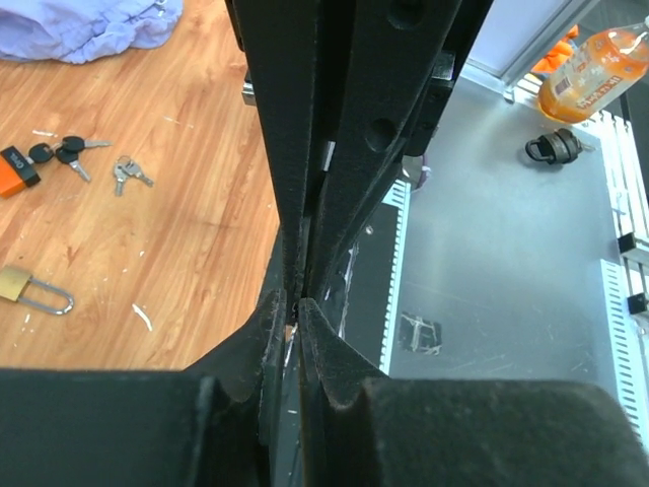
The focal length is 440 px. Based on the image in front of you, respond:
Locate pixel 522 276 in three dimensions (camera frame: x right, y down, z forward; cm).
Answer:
(28.1, 4.7, 64.5)

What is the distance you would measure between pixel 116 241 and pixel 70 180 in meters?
0.092

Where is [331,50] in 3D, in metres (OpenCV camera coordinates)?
(0.001, -0.048, 0.111)

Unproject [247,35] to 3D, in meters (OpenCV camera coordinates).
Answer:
(-0.019, -0.050, 0.105)

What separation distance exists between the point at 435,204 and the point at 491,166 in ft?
0.485

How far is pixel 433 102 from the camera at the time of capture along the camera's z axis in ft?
0.488

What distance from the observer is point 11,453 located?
1.16 inches

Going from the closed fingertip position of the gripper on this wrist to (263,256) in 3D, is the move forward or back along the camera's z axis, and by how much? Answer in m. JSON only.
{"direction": "forward", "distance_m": 0.366}

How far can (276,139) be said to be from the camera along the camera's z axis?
124 millimetres

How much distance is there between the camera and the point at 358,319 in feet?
1.713

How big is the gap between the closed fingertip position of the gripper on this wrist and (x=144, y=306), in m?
0.345

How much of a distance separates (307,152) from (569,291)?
65.8 cm

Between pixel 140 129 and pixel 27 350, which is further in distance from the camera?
pixel 140 129

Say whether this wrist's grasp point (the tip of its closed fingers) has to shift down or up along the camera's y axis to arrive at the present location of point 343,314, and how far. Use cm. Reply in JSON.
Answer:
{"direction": "down", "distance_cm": 6.3}

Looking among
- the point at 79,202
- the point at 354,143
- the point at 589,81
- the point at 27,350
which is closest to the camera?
the point at 354,143

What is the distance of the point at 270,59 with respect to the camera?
0.355 ft

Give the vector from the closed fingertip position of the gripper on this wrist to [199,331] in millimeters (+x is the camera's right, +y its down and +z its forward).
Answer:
(-121, 72, 304)

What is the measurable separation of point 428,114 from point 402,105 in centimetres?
4.7

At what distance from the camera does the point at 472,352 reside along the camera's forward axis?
559 mm

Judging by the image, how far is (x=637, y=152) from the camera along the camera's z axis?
2.996 feet

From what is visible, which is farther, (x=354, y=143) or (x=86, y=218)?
(x=86, y=218)

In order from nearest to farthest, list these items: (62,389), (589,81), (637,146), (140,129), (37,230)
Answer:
(62,389)
(37,230)
(140,129)
(589,81)
(637,146)

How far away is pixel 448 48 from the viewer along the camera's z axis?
14.0 centimetres

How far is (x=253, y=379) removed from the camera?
7.5cm

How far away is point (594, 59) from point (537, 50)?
0.283 feet

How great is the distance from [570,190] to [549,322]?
265 millimetres

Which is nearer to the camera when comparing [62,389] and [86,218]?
[62,389]
